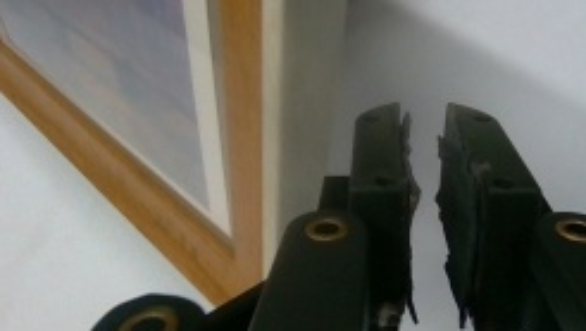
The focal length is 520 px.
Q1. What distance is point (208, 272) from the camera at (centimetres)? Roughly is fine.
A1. Roughly 19 cm.

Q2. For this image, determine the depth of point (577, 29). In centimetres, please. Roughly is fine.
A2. Maybe 24 cm.

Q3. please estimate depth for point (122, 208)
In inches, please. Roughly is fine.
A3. 9 in or so.

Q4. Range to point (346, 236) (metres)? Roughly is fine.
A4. The camera is 0.07 m from point (346, 236).

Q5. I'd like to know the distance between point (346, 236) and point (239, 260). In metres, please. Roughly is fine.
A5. Just about 0.11 m.

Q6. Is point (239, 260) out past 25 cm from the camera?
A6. no

